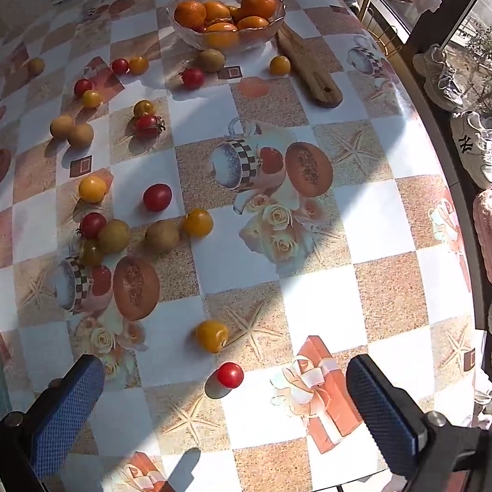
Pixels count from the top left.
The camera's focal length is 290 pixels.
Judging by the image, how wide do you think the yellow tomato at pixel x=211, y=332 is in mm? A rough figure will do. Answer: 24 mm.
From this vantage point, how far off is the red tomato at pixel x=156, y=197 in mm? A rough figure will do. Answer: 215 mm.
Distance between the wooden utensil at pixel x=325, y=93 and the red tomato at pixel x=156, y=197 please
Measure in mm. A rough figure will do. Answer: 187 mm.
